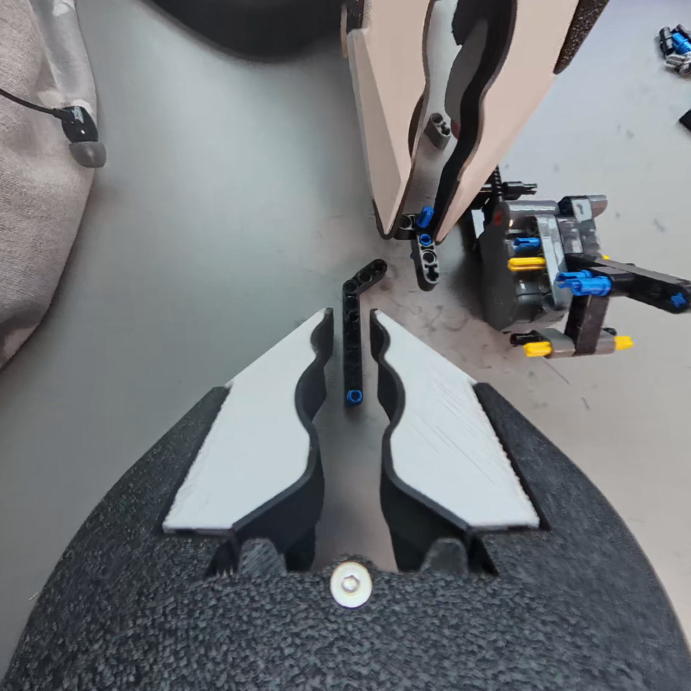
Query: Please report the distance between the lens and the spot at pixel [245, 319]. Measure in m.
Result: Approximately 0.161 m
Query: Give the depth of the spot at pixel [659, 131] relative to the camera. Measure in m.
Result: Approximately 0.202 m
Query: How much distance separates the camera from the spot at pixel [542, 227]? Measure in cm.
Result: Approximately 13.7 cm
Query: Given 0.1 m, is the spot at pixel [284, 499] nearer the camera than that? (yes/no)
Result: Yes
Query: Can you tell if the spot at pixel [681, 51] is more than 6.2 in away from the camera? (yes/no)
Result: Yes
